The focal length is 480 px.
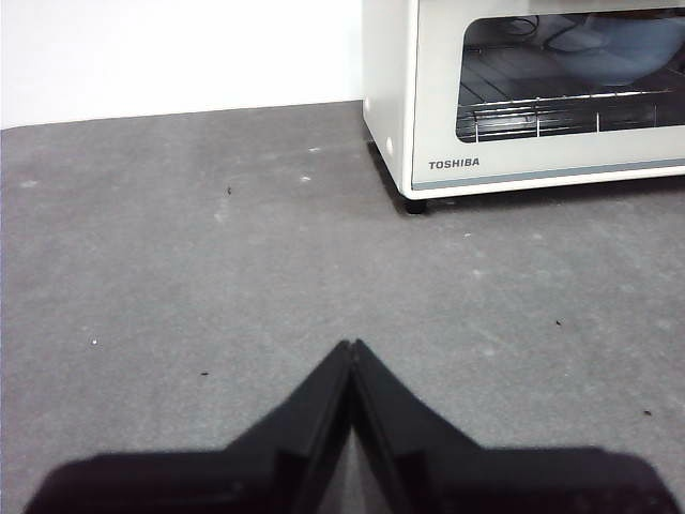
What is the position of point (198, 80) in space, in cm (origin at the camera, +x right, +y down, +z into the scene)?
(-20.2, -23.5, 64.8)

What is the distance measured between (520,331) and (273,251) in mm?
193

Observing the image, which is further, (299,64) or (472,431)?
(299,64)

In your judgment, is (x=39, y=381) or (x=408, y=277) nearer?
(x=39, y=381)

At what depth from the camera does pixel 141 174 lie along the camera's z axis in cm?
51.1

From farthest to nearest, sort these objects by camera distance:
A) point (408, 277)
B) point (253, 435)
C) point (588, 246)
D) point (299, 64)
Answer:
point (299, 64) → point (588, 246) → point (408, 277) → point (253, 435)

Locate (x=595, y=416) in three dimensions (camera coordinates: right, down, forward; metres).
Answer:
(0.124, 0.080, 0.248)

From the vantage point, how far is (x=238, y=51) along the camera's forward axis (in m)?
0.64

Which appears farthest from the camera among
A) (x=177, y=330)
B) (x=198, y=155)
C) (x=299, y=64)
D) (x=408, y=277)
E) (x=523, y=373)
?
(x=299, y=64)

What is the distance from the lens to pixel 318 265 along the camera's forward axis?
36.8cm

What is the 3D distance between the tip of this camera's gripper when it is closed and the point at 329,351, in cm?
17.2

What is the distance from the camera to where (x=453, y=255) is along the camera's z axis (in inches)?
14.62

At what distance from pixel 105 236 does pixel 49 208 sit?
0.09 metres

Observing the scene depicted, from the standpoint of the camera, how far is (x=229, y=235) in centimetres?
40.7

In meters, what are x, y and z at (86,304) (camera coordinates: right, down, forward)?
(-0.182, 0.032, 0.337)

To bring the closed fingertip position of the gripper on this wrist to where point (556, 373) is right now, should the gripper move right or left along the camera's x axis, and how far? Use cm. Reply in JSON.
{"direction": "right", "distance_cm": 11.4}

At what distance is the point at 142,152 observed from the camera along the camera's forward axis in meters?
0.56

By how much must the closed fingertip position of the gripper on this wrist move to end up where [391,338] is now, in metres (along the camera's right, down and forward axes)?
(0.024, 0.021, 0.176)

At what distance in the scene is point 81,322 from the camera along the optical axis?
321 mm

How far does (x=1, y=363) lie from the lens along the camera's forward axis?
294mm

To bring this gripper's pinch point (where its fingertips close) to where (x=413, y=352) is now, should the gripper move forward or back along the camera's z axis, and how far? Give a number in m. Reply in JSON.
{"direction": "forward", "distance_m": 0.166}

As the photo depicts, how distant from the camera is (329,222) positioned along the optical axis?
1.374 feet

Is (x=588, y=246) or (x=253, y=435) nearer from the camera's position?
(x=253, y=435)

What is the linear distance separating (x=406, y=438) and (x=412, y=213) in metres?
0.35

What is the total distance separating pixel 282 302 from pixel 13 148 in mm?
470

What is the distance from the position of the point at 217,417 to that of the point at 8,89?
1.962 feet

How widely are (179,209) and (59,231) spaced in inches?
3.90
